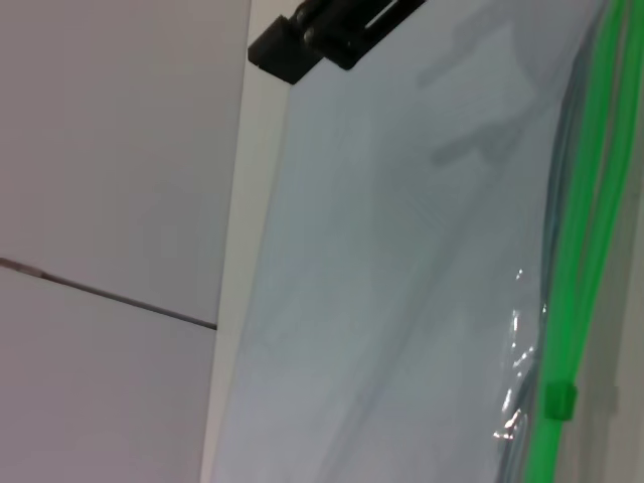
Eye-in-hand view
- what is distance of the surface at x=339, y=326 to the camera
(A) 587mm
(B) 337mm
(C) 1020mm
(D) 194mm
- B
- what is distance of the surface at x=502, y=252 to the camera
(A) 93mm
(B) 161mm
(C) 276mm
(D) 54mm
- C
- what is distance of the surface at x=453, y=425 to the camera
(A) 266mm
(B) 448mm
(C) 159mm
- A
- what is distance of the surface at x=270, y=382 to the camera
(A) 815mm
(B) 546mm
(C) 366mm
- C
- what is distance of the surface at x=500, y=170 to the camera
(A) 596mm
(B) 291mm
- B
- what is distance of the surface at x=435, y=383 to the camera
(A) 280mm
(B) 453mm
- A
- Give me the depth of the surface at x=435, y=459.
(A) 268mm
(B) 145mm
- A
